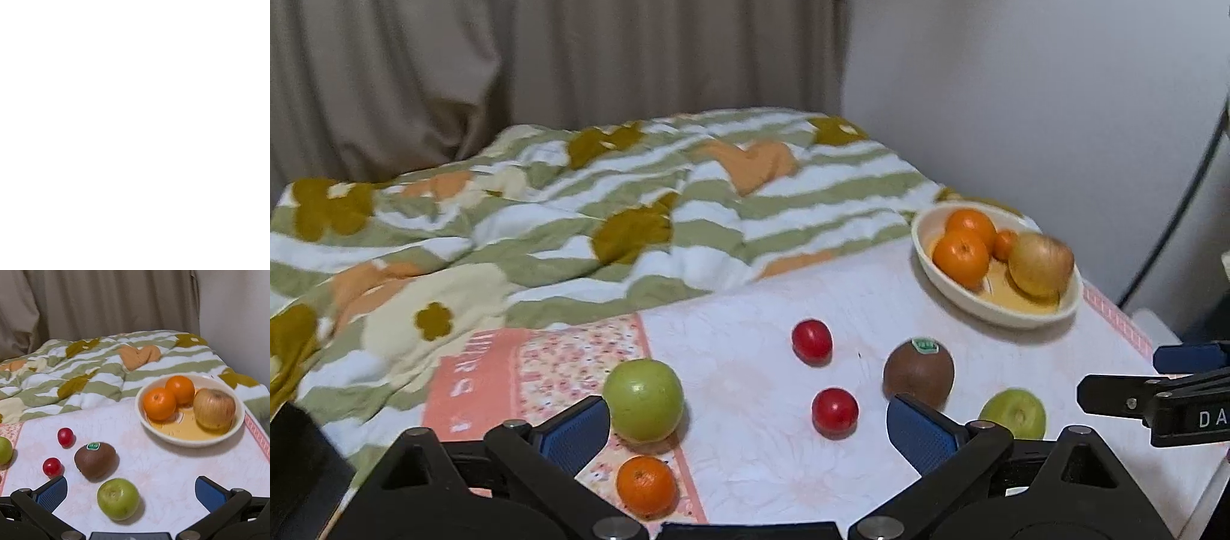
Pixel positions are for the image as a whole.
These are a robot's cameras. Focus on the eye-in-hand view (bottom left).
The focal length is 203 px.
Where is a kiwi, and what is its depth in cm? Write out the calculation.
Pixel: (96, 460)
Endpoints: (79, 471), (115, 450)
Size in pixels = √((115 − 79)² + (471 − 450)²) = 42 px
Real size ≈ 6.1 cm
Depth = focal length × real size ÷ size in pixels = 203 × 6.1 ÷ 42 = 29.5 cm
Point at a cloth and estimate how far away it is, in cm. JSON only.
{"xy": [167, 468], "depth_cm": 29.5}
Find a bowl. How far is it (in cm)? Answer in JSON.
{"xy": [192, 443], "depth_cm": 28.1}
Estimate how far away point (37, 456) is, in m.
0.34
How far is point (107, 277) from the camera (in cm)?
106.9
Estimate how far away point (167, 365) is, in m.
0.88
